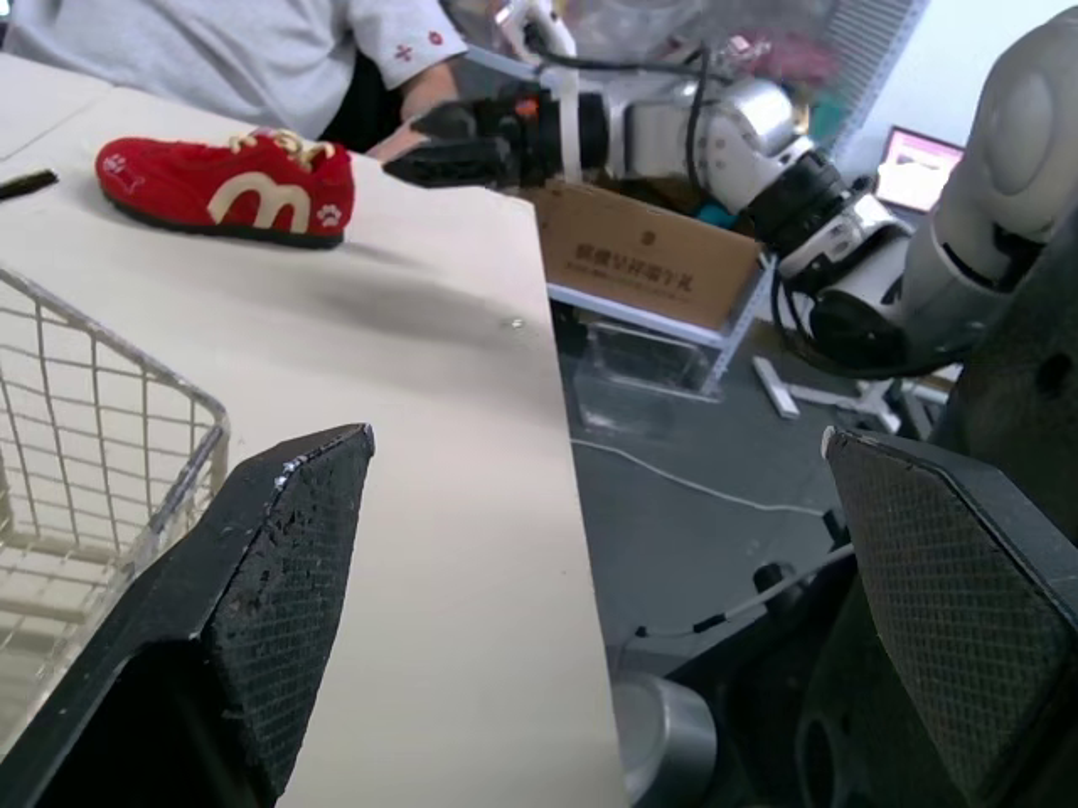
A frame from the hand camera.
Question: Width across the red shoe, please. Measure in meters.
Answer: 0.061

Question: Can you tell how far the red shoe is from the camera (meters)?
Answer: 0.445

